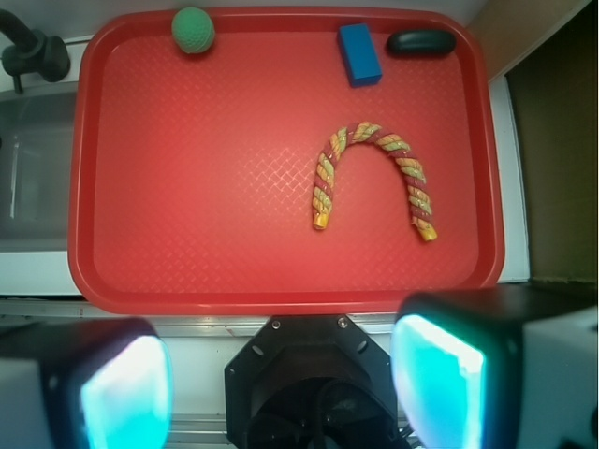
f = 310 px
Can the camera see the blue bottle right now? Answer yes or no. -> no
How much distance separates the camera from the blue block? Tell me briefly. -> I'd say 30.1 centimetres.
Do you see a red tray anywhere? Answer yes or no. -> yes
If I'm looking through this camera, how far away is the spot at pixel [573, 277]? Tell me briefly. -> About 25.6 centimetres from the camera.
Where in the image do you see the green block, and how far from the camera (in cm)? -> I can't find the green block in this picture.
